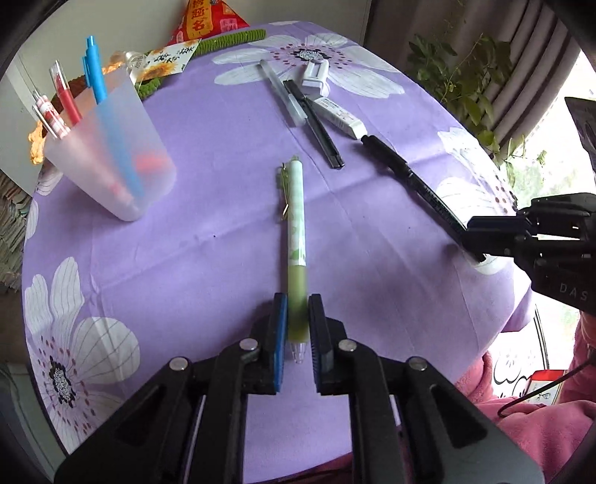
<question>What's the straight distance from the surface at <289, 430> over to the surface at <167, 350> in mm? Answer in a sentence.</question>
<answer>As the crow flies, the surface at <289, 430> to the surface at <167, 350> is 90 mm.</answer>
<question>The surface at <205, 242> and the surface at <370, 53>: which is further from the camera? Answer in a sentence.</question>
<answer>Of the surface at <205, 242> and the surface at <370, 53>, the more remote from the camera is the surface at <370, 53>.</answer>
<question>Depth reading at the surface at <363, 327> in mm? Answer in a sentence.</question>
<answer>The surface at <363, 327> appears at a camera distance of 125 mm.</answer>
<question>What's the 3D distance the surface at <343, 407> to the surface at <205, 242> in mm? Answer in a sentence.</question>
<answer>distance from the surface at <343, 407> to the surface at <205, 242> is roughly 134 mm</answer>
<question>Please report the distance between the lens and the surface at <289, 430>. I need it in mm. Answer in a sentence.</question>
<answer>Along the camera's viewing axis, the surface at <289, 430> is 102 mm out.</answer>
<question>i need the depth for the surface at <343, 407>
I need it in mm. Answer in a sentence.</question>
<answer>Seen from the camera, the surface at <343, 407> lies at a depth of 107 mm.</answer>
<question>Not the pixel distance, the real one: how far is the surface at <363, 327> from the surface at <370, 53> in mm? Answer in a sentence.</question>
<answer>The surface at <363, 327> and the surface at <370, 53> are 381 mm apart.</answer>
